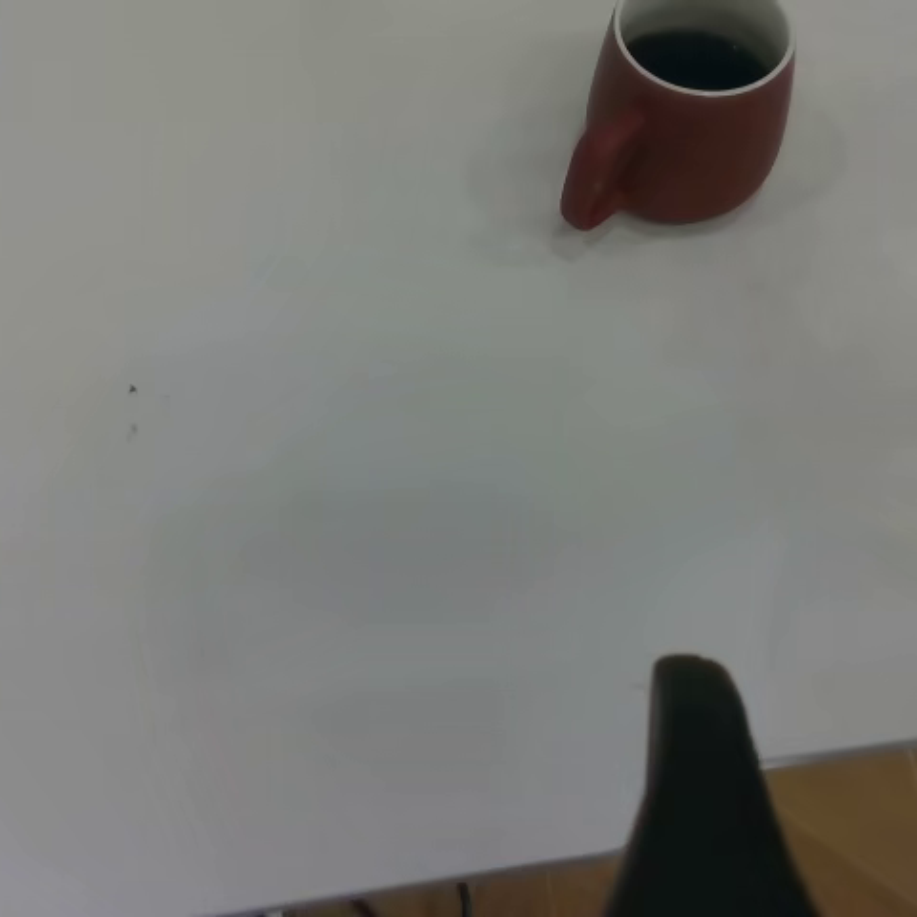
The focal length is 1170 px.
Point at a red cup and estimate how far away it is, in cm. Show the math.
Location: (694, 115)
Edges: (585, 115), (788, 115)
Apparent size = 788 − 585 = 203 px
Real size ≈ 9.0 cm
Distance = focal length × real size / apparent size = 1170 × 9.0 / 203 = 51.9 cm
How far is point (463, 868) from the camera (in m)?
0.458
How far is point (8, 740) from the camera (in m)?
0.480
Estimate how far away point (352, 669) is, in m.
0.487
